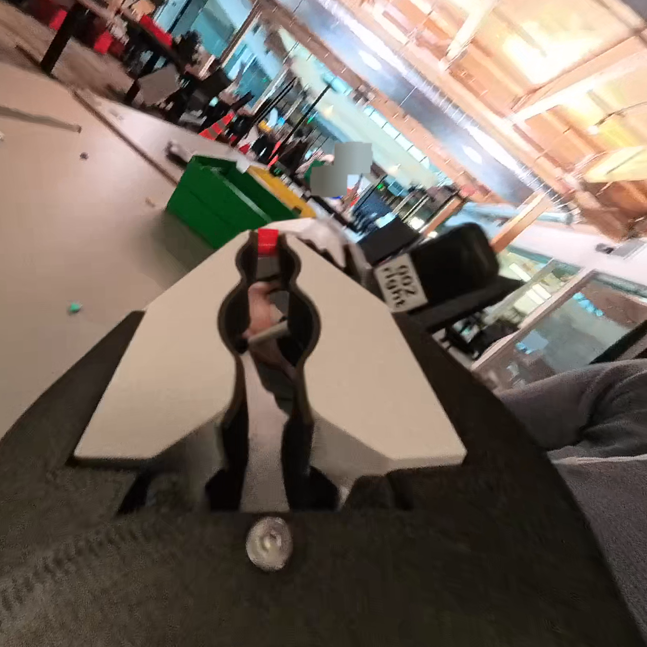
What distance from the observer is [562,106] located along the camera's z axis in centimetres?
507.4

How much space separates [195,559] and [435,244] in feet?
0.852

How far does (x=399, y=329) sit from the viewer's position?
0.095 m

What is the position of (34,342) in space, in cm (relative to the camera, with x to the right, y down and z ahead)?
(-19.9, 1.2, 24.9)

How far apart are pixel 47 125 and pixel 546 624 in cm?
68.9

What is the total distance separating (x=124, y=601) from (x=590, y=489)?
1.164 ft

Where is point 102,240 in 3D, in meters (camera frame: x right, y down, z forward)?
(-0.246, -0.093, 0.396)

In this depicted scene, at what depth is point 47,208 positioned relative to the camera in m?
0.360

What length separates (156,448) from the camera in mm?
65

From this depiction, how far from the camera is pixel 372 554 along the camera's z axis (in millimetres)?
54

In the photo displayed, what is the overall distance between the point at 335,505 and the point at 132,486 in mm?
301

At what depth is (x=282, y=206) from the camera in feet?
2.515

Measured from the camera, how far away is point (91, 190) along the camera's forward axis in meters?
0.455

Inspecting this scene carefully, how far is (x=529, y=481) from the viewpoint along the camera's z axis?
0.069 m

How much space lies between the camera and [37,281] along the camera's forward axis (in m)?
0.286

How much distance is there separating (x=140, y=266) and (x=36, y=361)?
7.77 inches

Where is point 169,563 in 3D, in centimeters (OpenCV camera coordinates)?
(-2.0, 2.9, 5.0)

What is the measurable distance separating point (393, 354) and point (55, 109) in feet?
2.422
